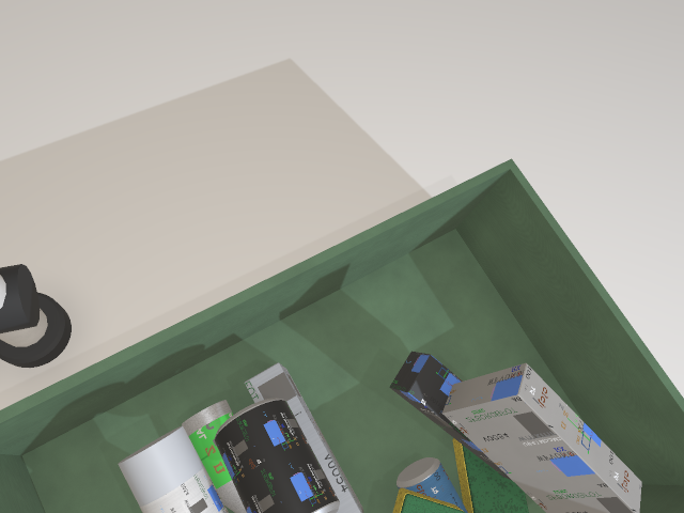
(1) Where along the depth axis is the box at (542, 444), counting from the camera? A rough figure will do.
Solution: approximately 51cm
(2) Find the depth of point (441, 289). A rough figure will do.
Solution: approximately 74cm
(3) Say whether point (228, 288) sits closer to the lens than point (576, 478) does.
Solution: no
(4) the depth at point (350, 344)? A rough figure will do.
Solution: approximately 69cm
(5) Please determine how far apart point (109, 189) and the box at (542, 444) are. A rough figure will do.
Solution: approximately 57cm
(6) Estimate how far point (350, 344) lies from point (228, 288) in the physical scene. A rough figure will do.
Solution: approximately 17cm
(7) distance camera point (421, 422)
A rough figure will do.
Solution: approximately 67cm
